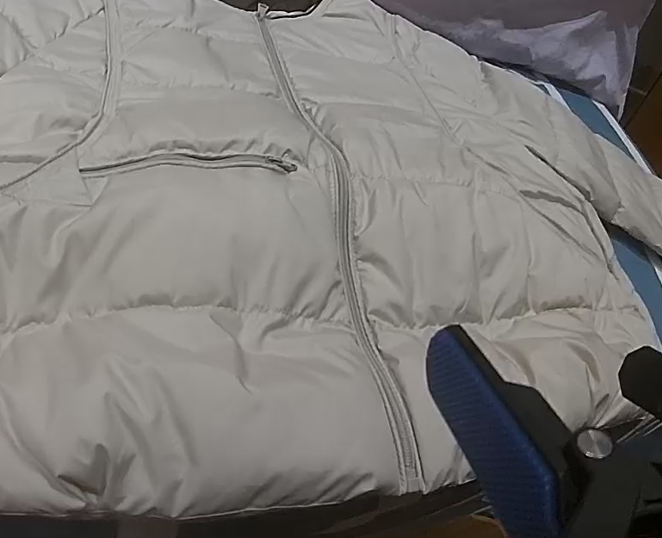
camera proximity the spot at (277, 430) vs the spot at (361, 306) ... the spot at (277, 430)
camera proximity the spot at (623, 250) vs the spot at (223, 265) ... the spot at (223, 265)
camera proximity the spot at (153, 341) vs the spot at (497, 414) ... the spot at (497, 414)
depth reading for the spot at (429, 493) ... 25 cm
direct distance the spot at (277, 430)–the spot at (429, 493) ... 10 cm
